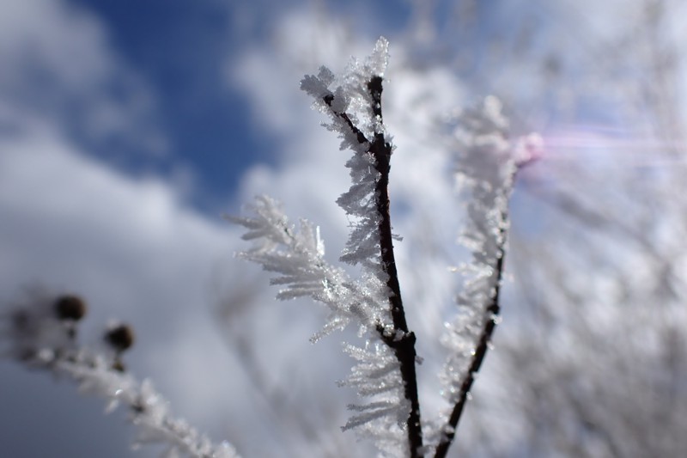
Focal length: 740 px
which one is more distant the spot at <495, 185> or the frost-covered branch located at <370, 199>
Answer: the spot at <495, 185>
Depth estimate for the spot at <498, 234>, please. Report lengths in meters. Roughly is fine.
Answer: around 0.21 meters
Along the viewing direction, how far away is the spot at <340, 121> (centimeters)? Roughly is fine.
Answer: around 16 centimeters
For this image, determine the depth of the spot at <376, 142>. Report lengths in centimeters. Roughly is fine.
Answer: around 16 centimeters
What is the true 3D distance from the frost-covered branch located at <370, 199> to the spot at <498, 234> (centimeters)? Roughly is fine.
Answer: around 6 centimeters
